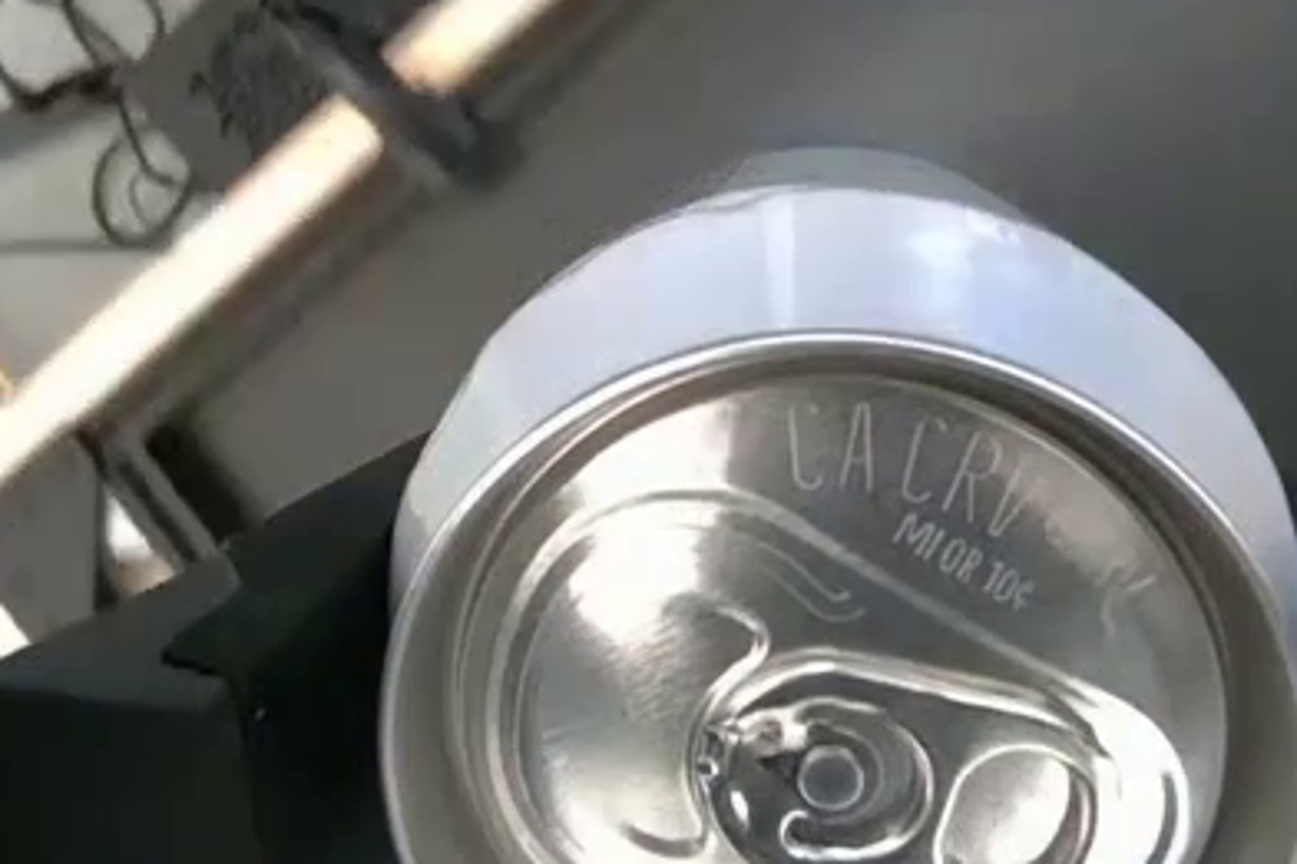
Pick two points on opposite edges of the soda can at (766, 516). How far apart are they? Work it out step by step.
Physical size ~ 6.0 cm
Edges: (402, 516), (1288, 516)
Size in the image = 1288 - 402 = 886 px
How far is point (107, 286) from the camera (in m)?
1.279
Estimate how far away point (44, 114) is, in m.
1.291
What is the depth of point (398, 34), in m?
0.346
